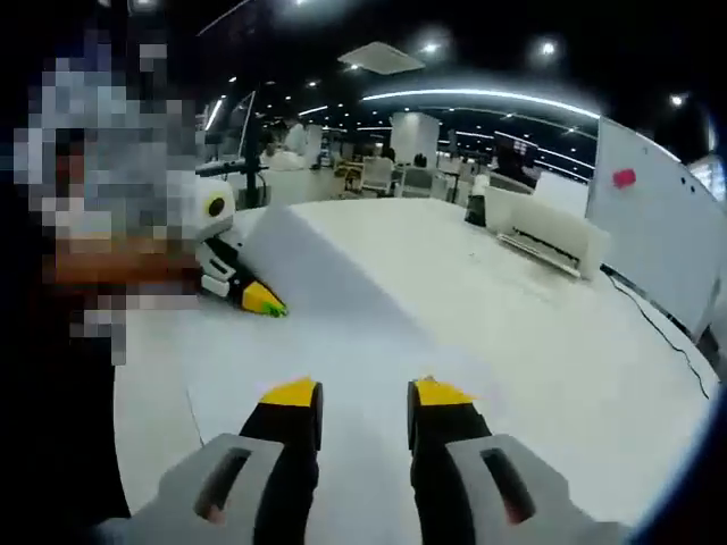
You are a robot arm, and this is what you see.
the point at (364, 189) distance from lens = 12 feet
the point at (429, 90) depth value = 11 feet
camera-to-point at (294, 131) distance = 7 feet
